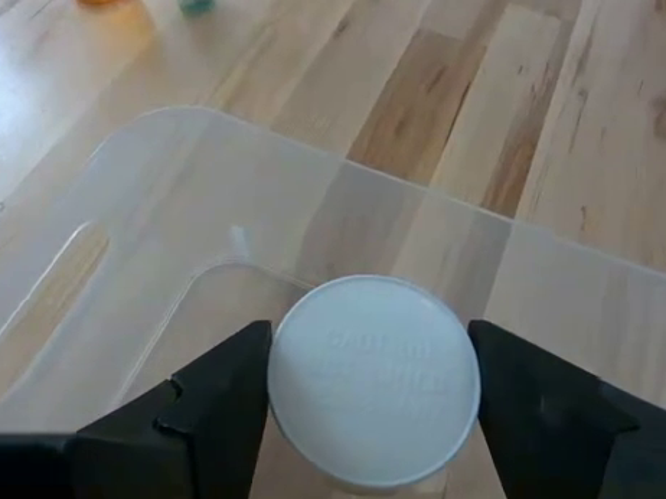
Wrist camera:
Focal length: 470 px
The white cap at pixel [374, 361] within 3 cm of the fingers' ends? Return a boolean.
True

